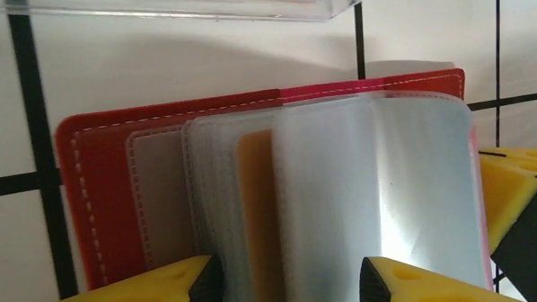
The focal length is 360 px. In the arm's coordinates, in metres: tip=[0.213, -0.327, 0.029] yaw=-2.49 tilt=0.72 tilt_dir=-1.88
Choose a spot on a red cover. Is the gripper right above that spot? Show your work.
Red cover: pixel (91, 140)
Where the gripper would land: (290, 272)
Error right in the image ≈ -0.044 m
Error up in the image ≈ 0.036 m
Image right, in the arm's axes = (cos(yaw), sin(yaw)) = (cos(-2.49), sin(-2.49)) = (-0.795, -0.606)
Image up, in the arm's axes = (-sin(yaw), cos(yaw)) = (0.606, -0.795)
Move = error right × image right + error up × image up = -0.044 × (-0.795, -0.606) + 0.036 × (0.606, -0.795) = (0.057, -0.002) m
Target = tip + move = (0.213, -0.327) + (0.057, -0.002) = (0.270, -0.329) m
Distance to move = √(0.057² + (-0.002)²) = 0.057 m
Lined up (within 0.02 m)? 0.057 ≥ 0.02, so no
